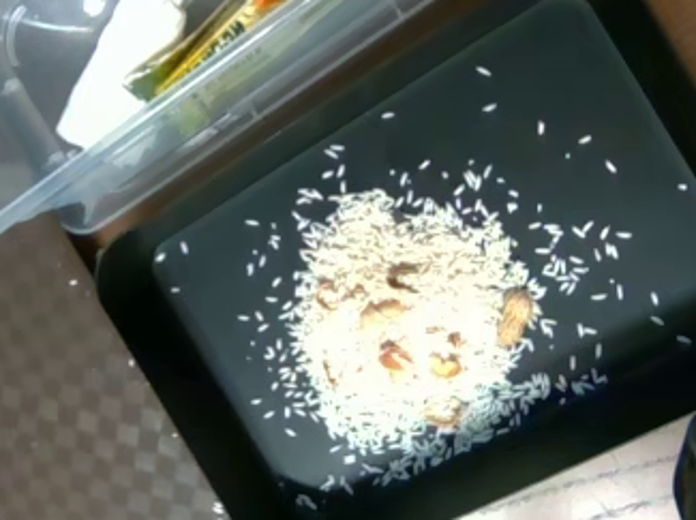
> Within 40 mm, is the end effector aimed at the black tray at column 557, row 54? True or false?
False.
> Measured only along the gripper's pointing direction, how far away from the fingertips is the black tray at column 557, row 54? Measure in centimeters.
Roughly 24 cm.
